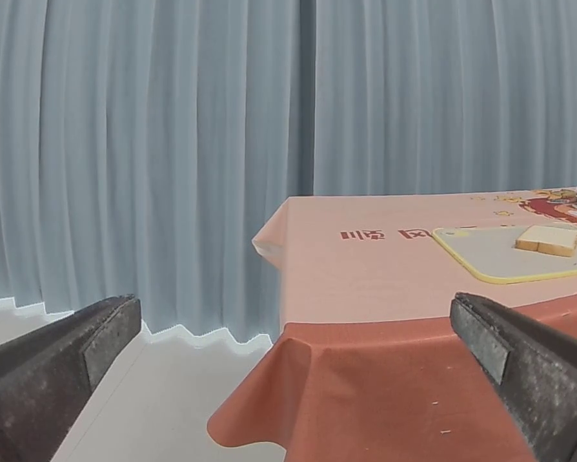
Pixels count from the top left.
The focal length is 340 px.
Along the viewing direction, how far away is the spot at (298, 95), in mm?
About 1211 millimetres
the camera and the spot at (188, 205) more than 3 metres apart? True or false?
False
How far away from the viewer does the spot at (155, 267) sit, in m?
About 1.444 metres
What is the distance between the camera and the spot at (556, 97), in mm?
About 1233 millimetres
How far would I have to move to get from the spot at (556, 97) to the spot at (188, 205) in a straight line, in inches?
About 68.2 inches
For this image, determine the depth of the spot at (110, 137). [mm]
About 1279 millimetres
